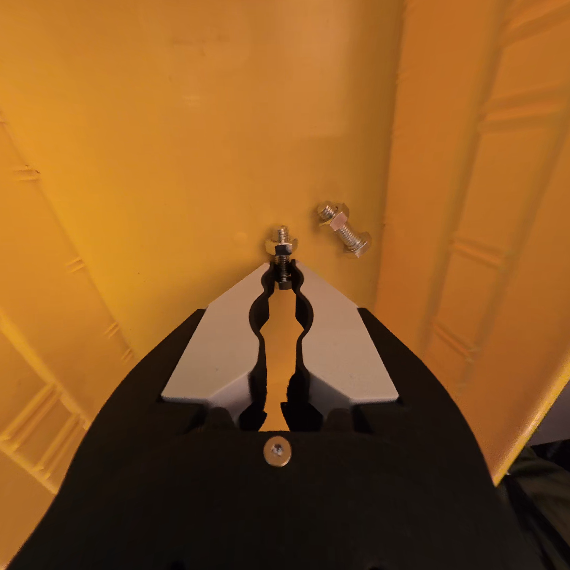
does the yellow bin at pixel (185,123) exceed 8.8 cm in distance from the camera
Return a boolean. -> True
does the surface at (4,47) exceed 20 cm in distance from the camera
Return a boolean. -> False
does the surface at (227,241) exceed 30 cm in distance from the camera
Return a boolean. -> False
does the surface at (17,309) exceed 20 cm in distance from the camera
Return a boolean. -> False
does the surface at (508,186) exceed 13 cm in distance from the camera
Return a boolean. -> False
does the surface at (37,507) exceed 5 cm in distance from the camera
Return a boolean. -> True
